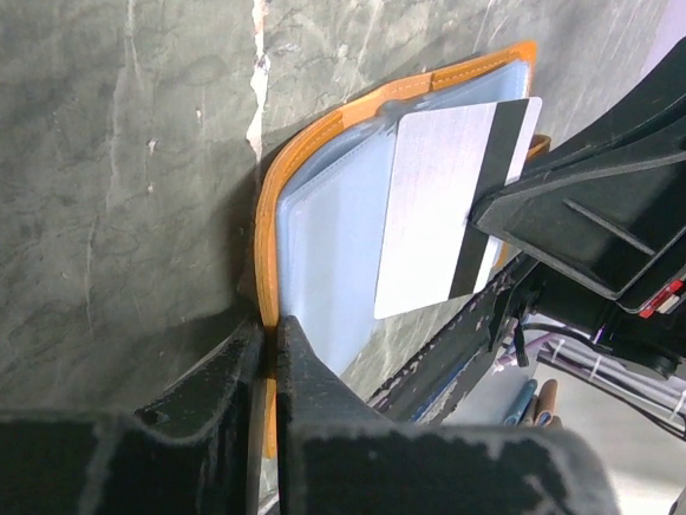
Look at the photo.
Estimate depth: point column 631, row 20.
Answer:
about 0.438 m
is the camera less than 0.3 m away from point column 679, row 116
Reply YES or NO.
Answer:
YES
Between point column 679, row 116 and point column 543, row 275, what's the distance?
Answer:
about 0.273 m
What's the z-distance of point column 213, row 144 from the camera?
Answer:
about 0.117 m
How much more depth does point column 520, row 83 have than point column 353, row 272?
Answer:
about 0.053 m
